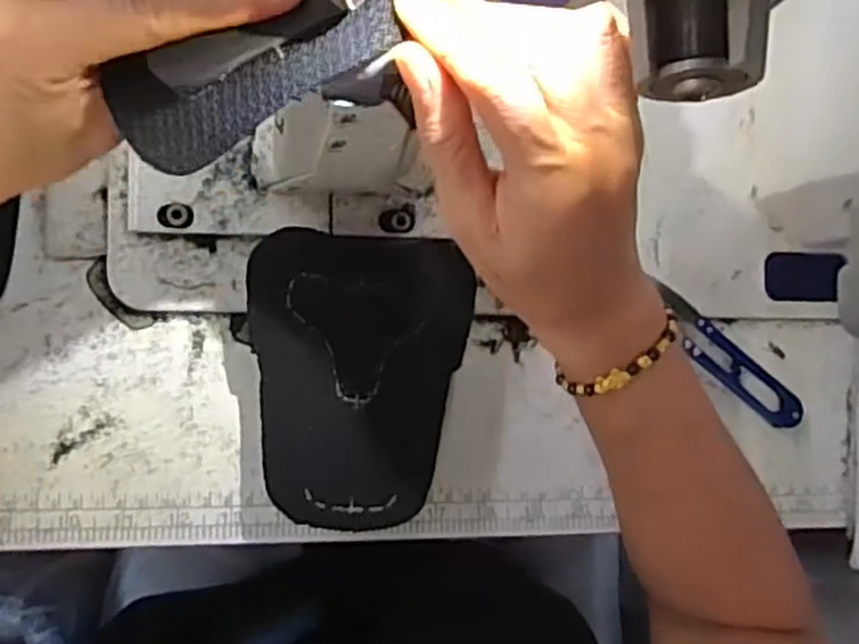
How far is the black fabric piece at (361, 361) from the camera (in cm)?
38.1
